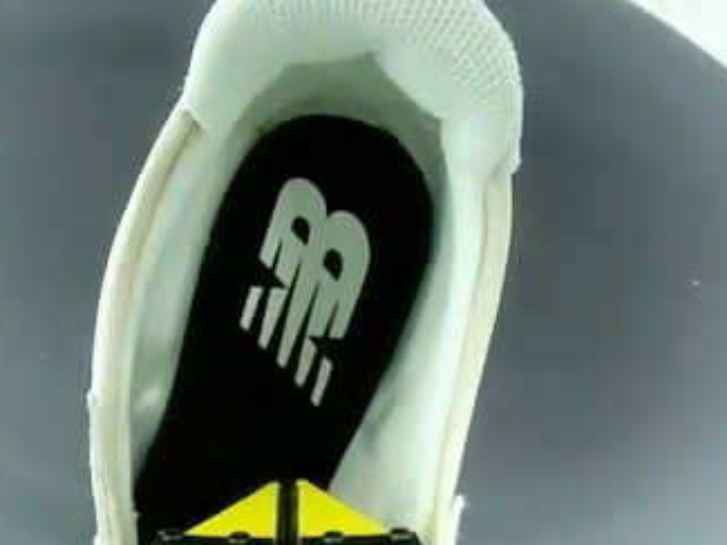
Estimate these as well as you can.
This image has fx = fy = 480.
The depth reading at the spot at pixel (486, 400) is 180mm.
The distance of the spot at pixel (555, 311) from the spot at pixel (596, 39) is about 117mm.
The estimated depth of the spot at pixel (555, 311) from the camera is 178mm.
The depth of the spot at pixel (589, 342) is 181mm.
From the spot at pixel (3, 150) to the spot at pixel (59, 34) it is 54mm.
